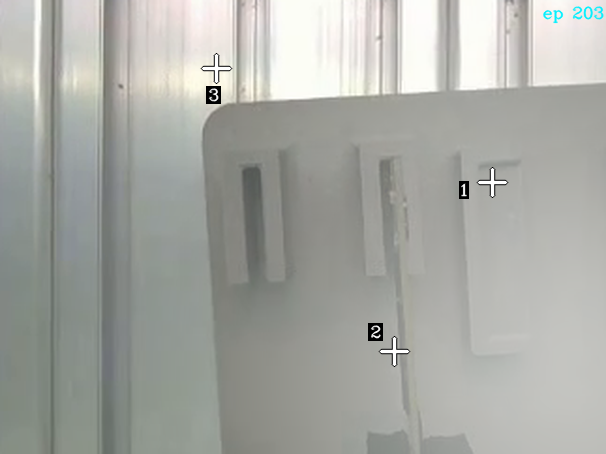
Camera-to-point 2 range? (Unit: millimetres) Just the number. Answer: 217
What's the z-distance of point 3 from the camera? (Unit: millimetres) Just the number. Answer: 223
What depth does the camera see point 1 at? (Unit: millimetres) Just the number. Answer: 205
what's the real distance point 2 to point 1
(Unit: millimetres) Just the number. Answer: 57
